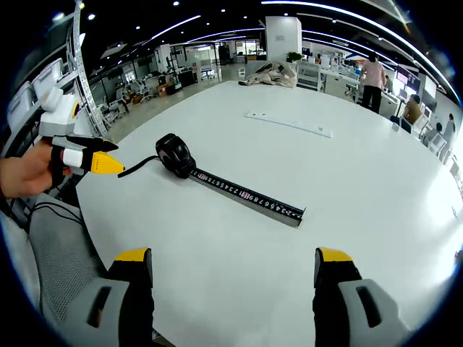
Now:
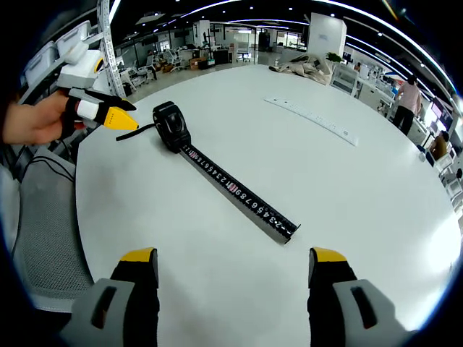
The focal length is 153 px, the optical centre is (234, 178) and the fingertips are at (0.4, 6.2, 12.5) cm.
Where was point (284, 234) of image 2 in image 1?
[295, 218]
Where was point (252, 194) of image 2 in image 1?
[262, 196]
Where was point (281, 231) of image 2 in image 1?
[293, 217]
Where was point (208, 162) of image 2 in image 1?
[218, 180]
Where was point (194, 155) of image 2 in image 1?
[204, 176]
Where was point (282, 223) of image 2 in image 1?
[291, 211]
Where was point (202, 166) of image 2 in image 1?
[214, 184]
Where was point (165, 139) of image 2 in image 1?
[172, 168]
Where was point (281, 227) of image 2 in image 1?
[292, 214]
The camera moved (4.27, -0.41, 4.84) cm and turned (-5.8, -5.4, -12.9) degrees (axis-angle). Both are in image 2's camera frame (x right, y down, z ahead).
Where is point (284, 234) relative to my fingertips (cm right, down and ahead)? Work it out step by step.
Same point in image 1: (295, 218)
Lens distortion: too large to triangulate
Depth by eye ≈ 16.7 cm
Right of the camera ≈ 5.9 cm
Down from the camera ≈ 6.6 cm
Offset = (right, down, depth) − fingertips = (5.9, 6.6, 16.7) − (0.4, 6.2, 12.5) = (5.5, 0.4, 4.2) cm
Between the fingers? no
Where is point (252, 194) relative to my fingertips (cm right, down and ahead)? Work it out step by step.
Same point in image 1: (262, 196)
Lens distortion: small
Corrected for the turn = (262, 196) rotated by (5.8, 5.4, 12.9) degrees = (274, 188)
Shift in x = 274 − 252 = 22 px
Pixels from centre = 274 − 234 = 40 px
Depth = (focal length × move right − pixels from centre × move ahead) ÷ shift = (153 × 4.27 − 40 × 4.84) ÷ 22 = (653.31 − 193.6) ÷ 22 = 459.71 ÷ 22 = 20.9 cm
Right of the camera = (x − centre x) × depth ÷ focal length = (252 − 234) × 20.9 ÷ 153 = 2.5 cm
Down from the camera = (y − centre y) × depth ÷ focal length = (194 − 178) × 20.9 ÷ 153 = 2.2 cm
Offset = (right, down, depth) − fingertips = (2.5, 2.2, 20.9) − (0.4, 6.2, 12.5) = (2.1, -4.0, 8.4) cm
Between the fingers? no
